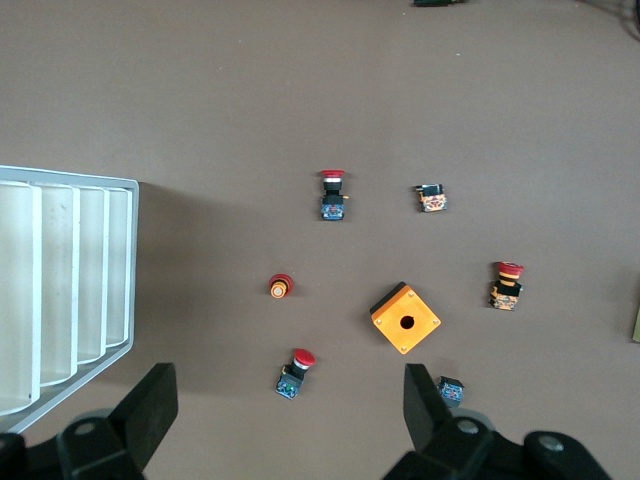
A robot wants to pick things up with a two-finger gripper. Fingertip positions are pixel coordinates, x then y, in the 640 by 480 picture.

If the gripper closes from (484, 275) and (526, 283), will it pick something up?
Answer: Yes

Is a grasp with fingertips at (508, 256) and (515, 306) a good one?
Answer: Yes

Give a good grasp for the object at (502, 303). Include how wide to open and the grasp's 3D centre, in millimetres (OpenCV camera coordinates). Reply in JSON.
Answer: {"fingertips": [[482, 273], [527, 287]], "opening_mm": 78, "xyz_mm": [301, 60, 637]}

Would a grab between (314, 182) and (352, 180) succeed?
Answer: Yes

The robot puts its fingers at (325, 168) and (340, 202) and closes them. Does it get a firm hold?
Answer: No

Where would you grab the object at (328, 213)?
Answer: [[317, 194], [350, 196]]

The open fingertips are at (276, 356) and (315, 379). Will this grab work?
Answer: Yes

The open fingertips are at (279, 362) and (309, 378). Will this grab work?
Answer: Yes

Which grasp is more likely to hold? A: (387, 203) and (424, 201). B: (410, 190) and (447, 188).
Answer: B

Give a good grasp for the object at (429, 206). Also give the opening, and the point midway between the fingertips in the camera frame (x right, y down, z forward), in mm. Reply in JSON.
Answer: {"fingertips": [[412, 200], [447, 195]], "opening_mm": 56, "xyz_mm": [172, -76, 624]}

